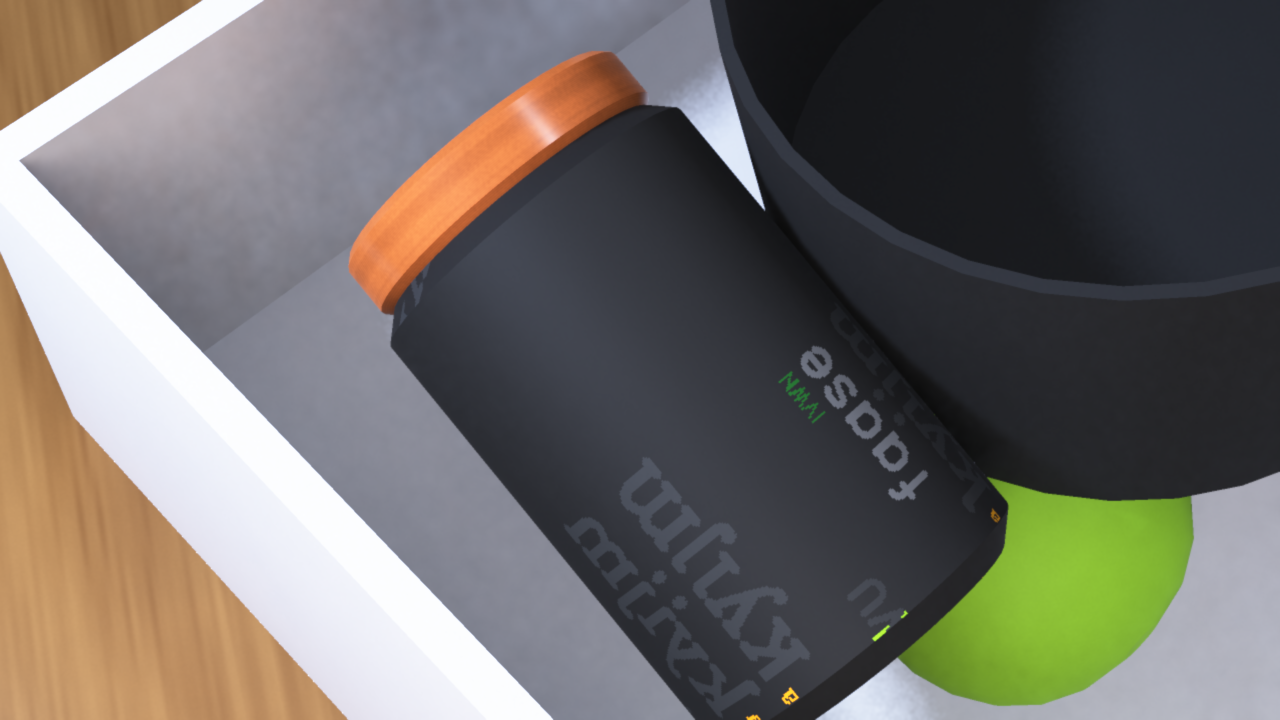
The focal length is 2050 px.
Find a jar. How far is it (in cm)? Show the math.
Location: (677, 397)
Opposite edges: (456, 136), (892, 660)
Apparent span = √((892 - 456)² + (660 - 136)²) = 682 px
Actual span ≈ 13.3 cm
Depth = focal length × actual span / apparent span = 2050 × 13.3 / 682 = 40.0 cm
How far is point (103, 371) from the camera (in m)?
0.48
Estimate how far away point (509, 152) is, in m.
0.40
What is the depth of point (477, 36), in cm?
56.0
